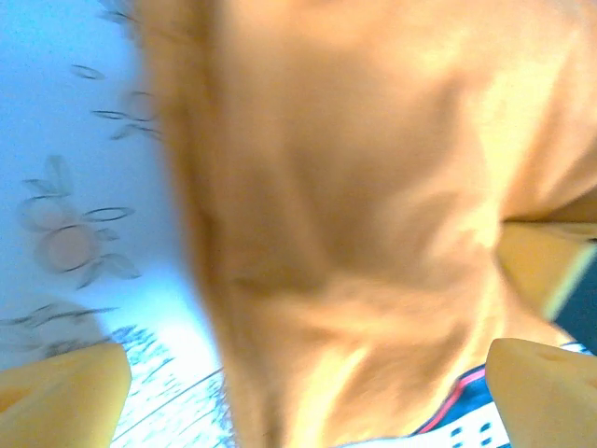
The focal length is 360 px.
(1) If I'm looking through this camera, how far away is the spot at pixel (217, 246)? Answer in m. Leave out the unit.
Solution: 0.114
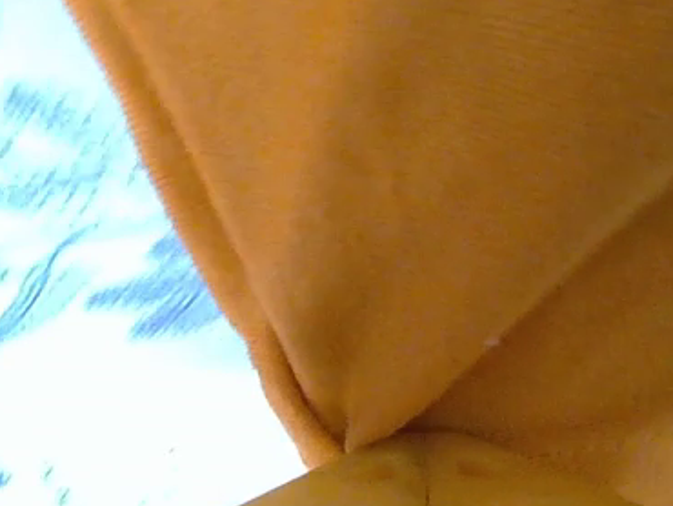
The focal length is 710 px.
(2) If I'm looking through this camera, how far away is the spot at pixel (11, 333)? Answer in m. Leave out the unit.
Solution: 0.098
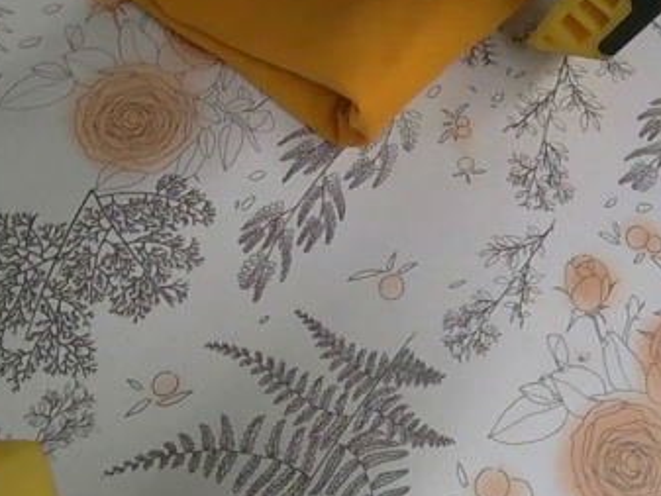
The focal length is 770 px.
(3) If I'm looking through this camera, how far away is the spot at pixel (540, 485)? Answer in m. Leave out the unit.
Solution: 0.224
